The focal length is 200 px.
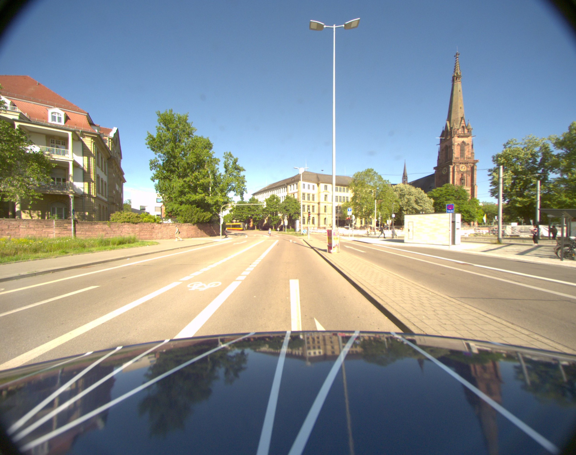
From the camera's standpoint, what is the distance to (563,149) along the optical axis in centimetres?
3860

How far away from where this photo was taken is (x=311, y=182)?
259 feet

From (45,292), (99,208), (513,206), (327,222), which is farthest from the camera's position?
(327,222)

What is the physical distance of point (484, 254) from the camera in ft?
41.2

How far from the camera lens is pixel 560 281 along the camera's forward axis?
6.52 metres

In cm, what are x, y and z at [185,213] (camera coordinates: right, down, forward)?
(-1536, -245, 3000)

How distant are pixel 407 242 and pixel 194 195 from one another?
29.0m

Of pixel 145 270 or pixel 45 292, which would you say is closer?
pixel 45 292

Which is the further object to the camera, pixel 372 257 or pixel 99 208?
pixel 99 208

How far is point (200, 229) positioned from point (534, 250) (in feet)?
121

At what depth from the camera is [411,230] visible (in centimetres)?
1958

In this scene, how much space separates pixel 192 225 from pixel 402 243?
2838 centimetres

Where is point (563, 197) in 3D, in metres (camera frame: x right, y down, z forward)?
(51.14, -6.00, 37.70)

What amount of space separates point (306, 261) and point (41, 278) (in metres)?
10.4

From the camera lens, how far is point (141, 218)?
986 inches

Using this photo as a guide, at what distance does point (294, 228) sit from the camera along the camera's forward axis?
70.1m

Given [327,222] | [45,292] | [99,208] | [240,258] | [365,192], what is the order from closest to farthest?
1. [45,292]
2. [240,258]
3. [99,208]
4. [365,192]
5. [327,222]

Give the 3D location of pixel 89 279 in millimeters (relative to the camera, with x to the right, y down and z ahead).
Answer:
(-7212, 1789, 7314)

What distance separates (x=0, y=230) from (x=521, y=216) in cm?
7695

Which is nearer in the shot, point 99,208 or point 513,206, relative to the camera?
point 99,208

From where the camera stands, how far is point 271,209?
7900 cm

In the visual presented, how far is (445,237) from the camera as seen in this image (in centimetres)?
1735

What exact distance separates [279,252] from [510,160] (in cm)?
5727
